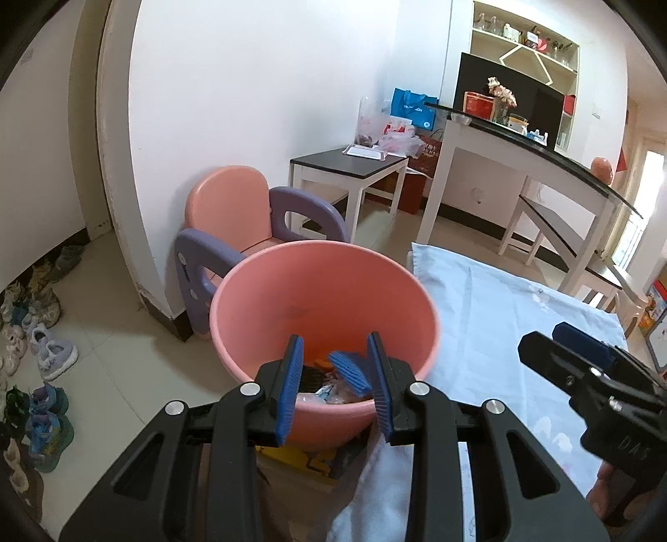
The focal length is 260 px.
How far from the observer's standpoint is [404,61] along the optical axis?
52.01 inches

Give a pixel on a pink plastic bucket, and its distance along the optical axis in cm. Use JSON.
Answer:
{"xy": [325, 292], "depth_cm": 36.0}

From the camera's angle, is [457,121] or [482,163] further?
[482,163]

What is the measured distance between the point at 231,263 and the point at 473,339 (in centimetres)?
40.9

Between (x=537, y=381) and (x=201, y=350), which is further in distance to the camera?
(x=201, y=350)

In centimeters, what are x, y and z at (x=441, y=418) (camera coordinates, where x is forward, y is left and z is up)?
(6.3, -3.1, -4.2)

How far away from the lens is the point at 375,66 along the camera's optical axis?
122.2 cm

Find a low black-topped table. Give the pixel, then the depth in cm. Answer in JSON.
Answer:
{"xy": [350, 167], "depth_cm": 95.5}

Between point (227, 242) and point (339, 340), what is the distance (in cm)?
44.6

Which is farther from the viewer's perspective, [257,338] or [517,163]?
[517,163]

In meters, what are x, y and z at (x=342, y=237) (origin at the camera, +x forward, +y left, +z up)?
(0.719, -0.023, 0.108)

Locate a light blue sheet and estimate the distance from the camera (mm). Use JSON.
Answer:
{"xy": [500, 334], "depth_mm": 282}

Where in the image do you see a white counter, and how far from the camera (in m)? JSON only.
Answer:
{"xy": [521, 159], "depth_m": 0.547}

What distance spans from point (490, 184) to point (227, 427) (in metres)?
2.056

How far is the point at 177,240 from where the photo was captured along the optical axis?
49.7cm

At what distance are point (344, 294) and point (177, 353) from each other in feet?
2.234

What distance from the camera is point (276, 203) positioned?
0.758 metres

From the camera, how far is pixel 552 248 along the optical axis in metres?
1.535

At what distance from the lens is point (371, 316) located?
34.0cm

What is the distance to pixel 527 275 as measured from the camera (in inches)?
54.16

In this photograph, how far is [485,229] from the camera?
5.723 ft
